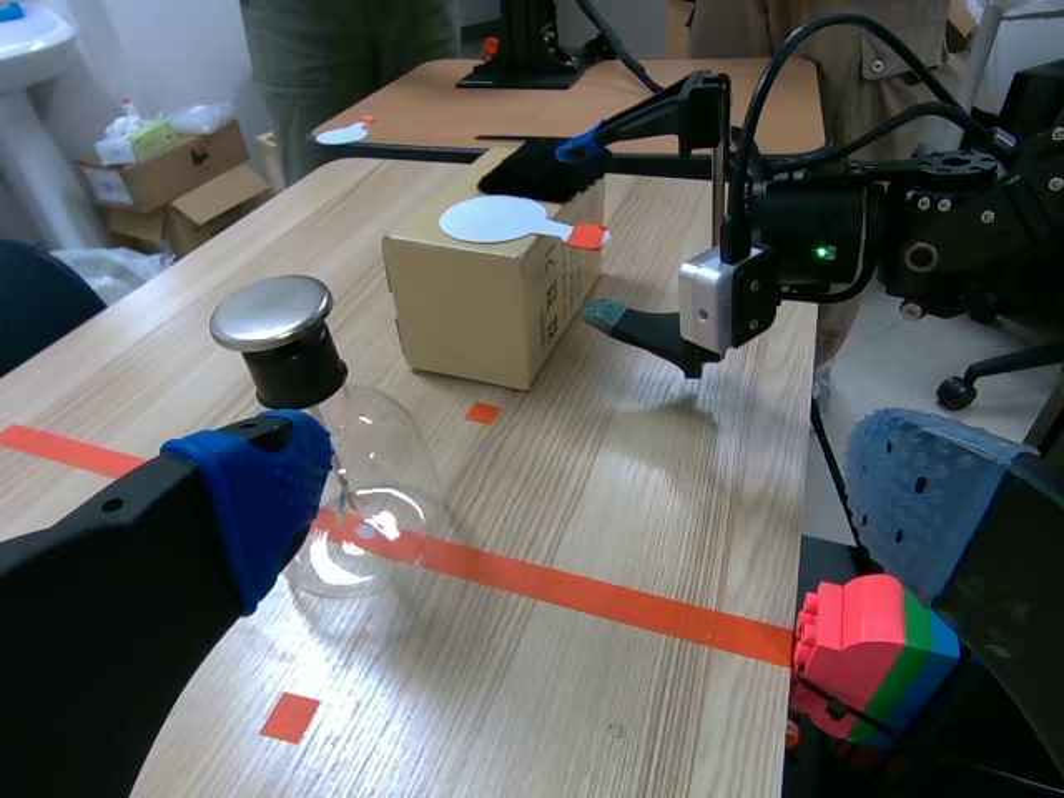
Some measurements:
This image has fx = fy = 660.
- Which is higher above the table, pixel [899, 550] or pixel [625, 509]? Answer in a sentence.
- Pixel [899, 550] is higher.
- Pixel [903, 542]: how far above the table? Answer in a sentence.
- Its height is 20.9 cm.
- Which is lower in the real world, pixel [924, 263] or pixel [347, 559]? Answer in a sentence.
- It's pixel [347, 559].
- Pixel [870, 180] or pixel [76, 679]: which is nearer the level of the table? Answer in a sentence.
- It's pixel [870, 180].
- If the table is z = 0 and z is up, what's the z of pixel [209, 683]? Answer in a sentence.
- It's 0.0 cm up.
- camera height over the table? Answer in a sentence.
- It's 28.9 cm up.
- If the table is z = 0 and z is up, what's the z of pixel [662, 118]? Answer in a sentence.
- Its height is 16.1 cm.
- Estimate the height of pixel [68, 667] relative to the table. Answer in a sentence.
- Its height is 23.0 cm.
